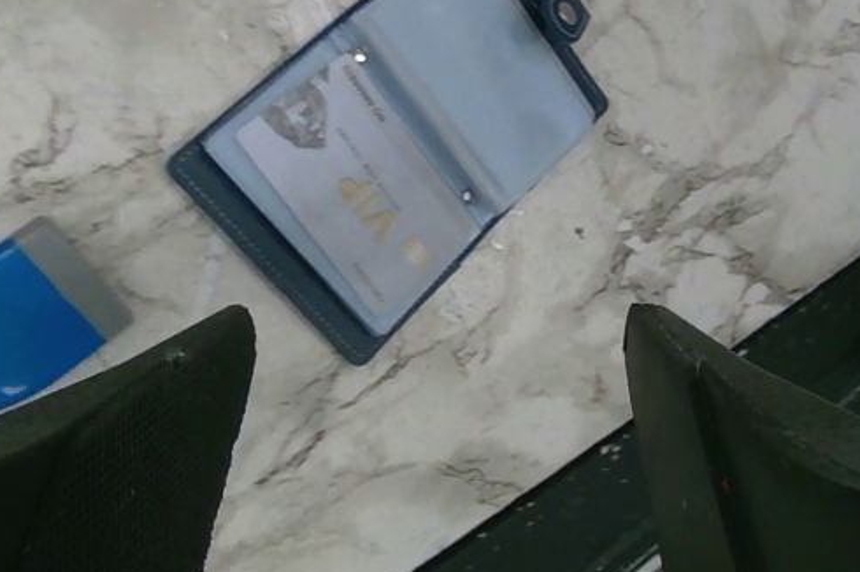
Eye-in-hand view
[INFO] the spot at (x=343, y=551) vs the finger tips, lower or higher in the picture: lower
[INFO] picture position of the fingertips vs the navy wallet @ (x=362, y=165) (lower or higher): lower
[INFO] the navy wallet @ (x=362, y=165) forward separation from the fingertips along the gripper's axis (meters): 0.117
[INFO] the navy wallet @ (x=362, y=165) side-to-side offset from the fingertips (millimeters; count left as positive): 34
